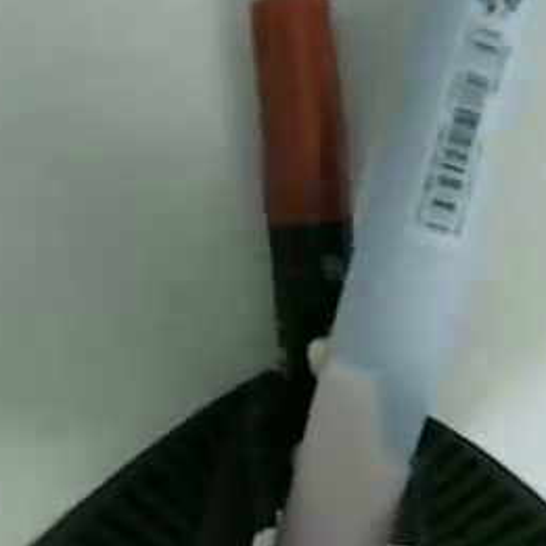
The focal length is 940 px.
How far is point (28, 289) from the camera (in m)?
0.117
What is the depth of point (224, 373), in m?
0.125
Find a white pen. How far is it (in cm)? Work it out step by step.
Location: (417, 218)
Endpoints: (349, 270), (467, 300)
Apparent size = √((467 - 349)² + (300 - 270)²) = 122 px
True size ≈ 1.4 cm
Distance from the camera = focal length × true size / apparent size = 940 × 1.4 / 122 = 10.8 cm
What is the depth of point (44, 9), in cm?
10.9
